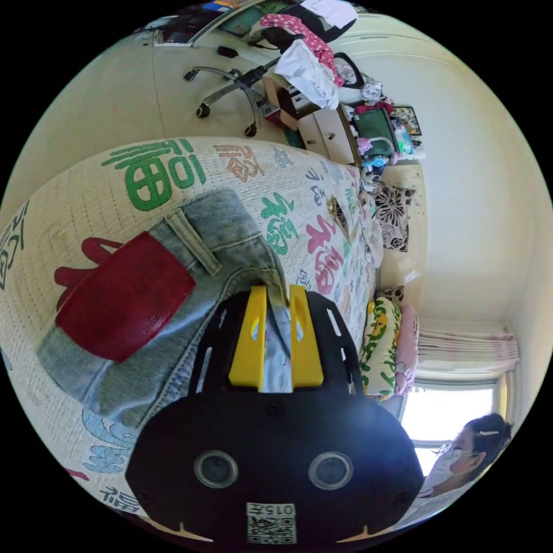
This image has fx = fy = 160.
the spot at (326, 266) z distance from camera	459 mm
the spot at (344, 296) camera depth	642 mm
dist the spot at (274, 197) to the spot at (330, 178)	407 mm
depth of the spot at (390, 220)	1204 mm
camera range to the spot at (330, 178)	525 mm
